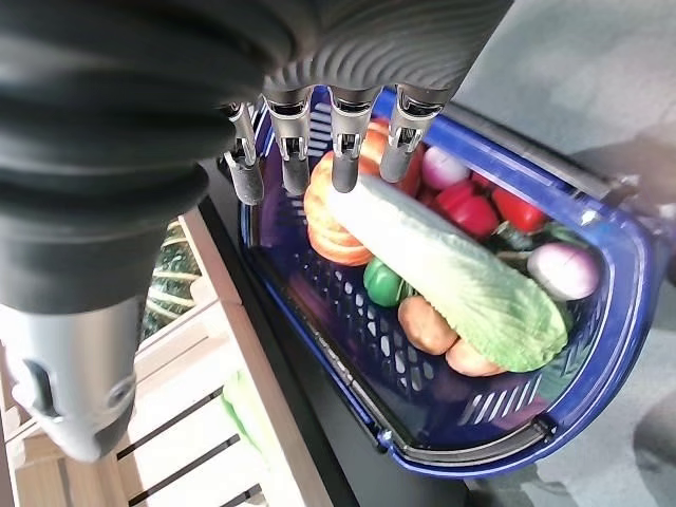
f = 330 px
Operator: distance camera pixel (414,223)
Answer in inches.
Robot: 15.1 in
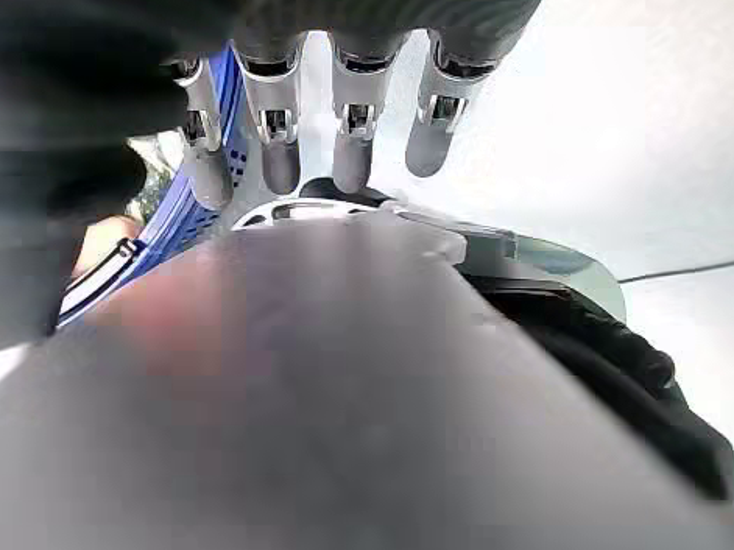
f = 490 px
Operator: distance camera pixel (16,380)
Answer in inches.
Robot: 2.2 in
